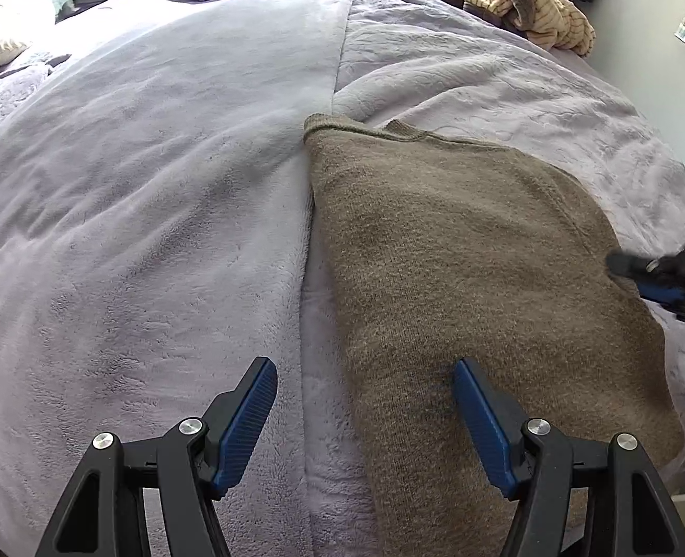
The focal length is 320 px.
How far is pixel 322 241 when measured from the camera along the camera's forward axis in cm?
19.9

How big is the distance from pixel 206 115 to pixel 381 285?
238 millimetres

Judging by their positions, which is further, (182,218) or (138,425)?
(182,218)

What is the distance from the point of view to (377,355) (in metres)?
0.13

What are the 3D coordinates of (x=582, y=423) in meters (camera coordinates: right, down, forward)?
(0.114, 0.071, 0.112)

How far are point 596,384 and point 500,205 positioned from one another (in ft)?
0.40

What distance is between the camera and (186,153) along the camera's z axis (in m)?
0.23

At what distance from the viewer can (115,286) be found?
161mm

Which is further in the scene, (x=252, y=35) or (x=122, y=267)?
(x=252, y=35)

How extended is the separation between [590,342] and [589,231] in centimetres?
8.9

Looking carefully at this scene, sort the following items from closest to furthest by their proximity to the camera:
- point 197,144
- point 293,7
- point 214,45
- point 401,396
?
point 401,396, point 197,144, point 214,45, point 293,7

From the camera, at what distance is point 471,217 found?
17.1cm

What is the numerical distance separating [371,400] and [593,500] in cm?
9.2

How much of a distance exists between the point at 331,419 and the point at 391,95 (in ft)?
1.00

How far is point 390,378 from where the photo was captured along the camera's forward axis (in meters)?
0.12

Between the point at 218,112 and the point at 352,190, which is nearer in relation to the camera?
the point at 352,190

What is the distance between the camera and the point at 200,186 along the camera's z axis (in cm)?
20.9

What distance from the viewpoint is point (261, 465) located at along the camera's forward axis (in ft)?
0.41

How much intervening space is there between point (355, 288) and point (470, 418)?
0.273 feet

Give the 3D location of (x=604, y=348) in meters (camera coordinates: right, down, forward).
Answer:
(0.145, 0.039, 0.133)

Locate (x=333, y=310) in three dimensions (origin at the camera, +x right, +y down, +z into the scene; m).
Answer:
(-0.005, 0.018, 0.179)

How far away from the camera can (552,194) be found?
0.19m

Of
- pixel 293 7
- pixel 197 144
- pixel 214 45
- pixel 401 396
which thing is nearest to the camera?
pixel 401 396
